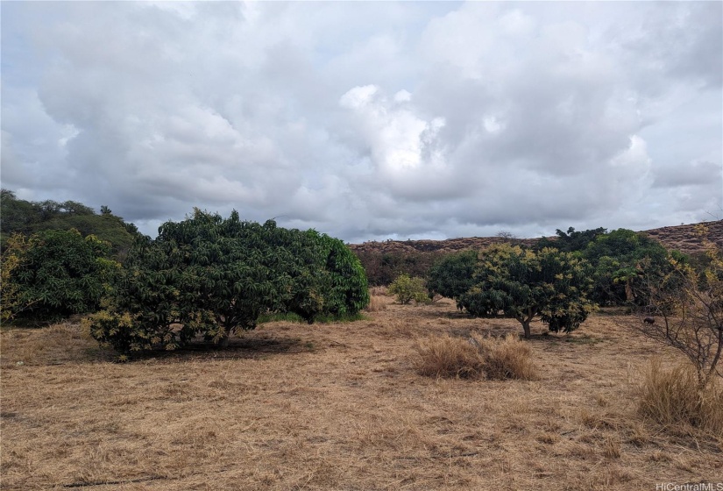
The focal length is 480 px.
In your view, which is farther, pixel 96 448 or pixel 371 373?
pixel 371 373

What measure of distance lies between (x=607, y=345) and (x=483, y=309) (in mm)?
4331

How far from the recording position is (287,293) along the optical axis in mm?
9461

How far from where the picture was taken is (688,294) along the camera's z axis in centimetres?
557

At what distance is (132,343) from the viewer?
9.20 metres

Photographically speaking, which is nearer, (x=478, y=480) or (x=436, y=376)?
(x=478, y=480)

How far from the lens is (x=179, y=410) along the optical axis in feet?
19.7

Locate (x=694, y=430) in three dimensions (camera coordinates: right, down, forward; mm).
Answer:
(3397, 1891, 4852)

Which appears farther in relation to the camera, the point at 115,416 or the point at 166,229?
the point at 166,229

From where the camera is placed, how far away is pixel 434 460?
4.39m

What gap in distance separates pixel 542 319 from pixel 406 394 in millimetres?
7315

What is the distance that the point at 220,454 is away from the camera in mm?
4523

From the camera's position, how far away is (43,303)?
13.1m

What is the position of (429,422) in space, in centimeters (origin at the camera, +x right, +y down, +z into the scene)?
(79, 203, 548)

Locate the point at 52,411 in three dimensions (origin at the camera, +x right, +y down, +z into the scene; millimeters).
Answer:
(-3926, 2107, 6035)

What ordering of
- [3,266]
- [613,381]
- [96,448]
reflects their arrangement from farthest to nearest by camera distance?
[3,266]
[613,381]
[96,448]

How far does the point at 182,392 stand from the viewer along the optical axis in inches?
272

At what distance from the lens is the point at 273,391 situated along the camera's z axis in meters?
7.03

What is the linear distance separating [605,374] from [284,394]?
5.36 meters

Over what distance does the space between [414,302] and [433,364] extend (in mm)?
18562

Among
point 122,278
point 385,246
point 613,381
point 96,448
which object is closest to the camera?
point 96,448

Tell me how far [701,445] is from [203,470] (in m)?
4.73

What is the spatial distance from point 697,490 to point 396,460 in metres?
2.40
